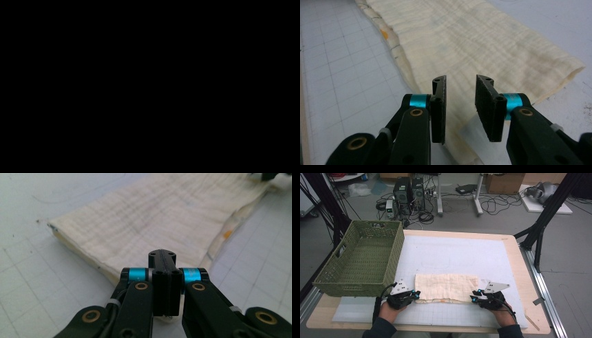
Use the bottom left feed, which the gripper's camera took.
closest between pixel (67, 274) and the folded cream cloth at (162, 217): pixel (67, 274)
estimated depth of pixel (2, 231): 0.15 metres
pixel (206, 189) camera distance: 0.24 metres
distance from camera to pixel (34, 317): 0.11 metres
